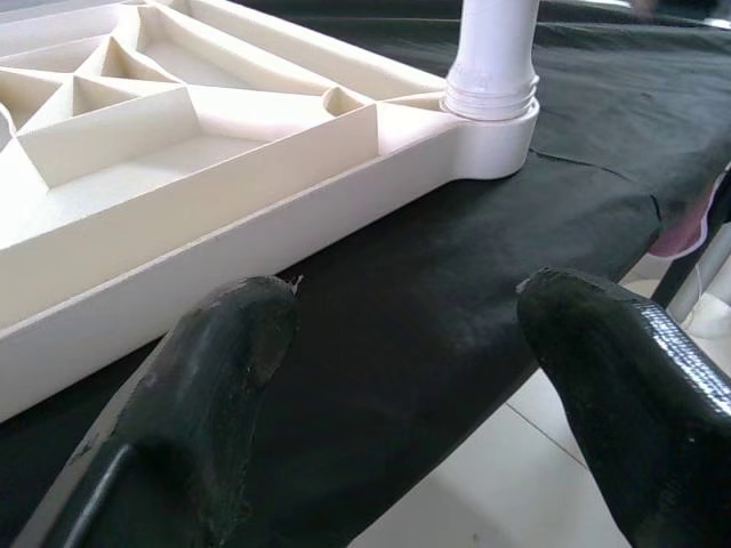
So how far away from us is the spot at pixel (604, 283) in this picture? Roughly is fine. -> 8 centimeters
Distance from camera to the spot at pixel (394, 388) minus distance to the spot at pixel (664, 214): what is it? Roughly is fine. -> -8 centimeters
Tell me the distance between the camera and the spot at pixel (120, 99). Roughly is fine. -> 28 centimeters
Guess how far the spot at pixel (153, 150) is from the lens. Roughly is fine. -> 28 centimeters
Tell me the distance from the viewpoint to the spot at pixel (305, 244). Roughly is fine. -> 21 centimeters
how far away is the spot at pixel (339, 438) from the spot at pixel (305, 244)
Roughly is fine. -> 9 centimeters
